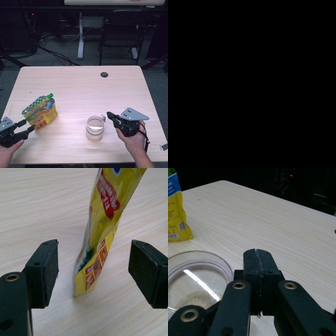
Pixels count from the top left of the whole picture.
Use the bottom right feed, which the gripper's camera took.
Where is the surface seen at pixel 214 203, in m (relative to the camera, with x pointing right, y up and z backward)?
(-0.126, 0.163, -0.503)

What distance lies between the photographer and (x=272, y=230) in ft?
1.317

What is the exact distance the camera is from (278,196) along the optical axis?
1.912m

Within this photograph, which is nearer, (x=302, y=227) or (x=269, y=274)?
(x=269, y=274)

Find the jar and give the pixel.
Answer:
(190, 276)

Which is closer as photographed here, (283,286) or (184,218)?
(283,286)

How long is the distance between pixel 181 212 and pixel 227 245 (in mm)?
118

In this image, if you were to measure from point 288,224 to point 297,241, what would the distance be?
0.080 meters

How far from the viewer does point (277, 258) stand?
0.325 metres

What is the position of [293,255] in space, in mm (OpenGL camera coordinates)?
(88, -7, -335)

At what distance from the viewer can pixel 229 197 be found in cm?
54.7

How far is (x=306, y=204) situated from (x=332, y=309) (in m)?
1.722

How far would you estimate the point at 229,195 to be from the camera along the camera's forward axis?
21.93 inches

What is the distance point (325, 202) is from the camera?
1.862 meters

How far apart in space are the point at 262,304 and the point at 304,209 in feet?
1.603

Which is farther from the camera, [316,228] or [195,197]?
[195,197]

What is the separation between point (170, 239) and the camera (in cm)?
33.1

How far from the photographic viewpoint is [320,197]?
6.200 feet
